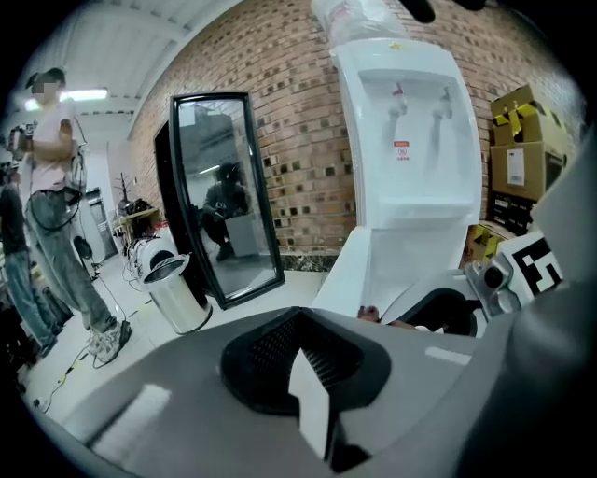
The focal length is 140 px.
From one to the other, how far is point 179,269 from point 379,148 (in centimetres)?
77.0

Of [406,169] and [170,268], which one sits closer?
[406,169]

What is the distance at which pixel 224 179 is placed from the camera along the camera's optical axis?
557mm

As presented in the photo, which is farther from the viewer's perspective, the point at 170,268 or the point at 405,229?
the point at 170,268

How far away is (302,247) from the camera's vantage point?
86.1 cm

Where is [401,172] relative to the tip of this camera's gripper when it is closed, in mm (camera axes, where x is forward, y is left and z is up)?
(137, -217, 196)

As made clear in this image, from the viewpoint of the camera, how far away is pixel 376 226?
0.923 ft

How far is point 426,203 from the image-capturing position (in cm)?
22.2

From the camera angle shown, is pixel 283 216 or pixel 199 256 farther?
pixel 283 216

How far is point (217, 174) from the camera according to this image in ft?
1.759

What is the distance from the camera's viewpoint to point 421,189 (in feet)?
0.798

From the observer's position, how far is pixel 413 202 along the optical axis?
0.783 ft

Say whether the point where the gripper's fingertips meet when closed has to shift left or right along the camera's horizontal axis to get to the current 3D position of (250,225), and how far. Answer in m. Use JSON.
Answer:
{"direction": "left", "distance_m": 0.237}

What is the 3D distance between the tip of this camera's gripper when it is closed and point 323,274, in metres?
0.748

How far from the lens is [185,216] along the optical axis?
0.475 metres

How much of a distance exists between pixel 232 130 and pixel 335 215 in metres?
0.650

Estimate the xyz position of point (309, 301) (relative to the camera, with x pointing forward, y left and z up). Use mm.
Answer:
(644, -57, -304)

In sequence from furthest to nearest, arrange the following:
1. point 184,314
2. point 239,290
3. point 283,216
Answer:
point 283,216
point 239,290
point 184,314

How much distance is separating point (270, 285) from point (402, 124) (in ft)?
2.715

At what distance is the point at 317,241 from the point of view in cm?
80.7

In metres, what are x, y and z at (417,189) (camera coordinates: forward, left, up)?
(0.247, -0.265, 0.107)

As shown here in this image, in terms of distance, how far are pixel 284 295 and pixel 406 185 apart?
0.689 m

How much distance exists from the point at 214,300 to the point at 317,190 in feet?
2.814

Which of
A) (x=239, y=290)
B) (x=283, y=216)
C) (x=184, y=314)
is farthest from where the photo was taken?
(x=283, y=216)

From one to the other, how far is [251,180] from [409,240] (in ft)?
2.116

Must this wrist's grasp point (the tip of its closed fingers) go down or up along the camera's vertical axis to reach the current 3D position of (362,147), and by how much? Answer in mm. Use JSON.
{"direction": "up", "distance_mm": 232}

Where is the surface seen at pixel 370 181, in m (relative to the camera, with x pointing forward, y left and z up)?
(0.255, -0.148, 0.115)
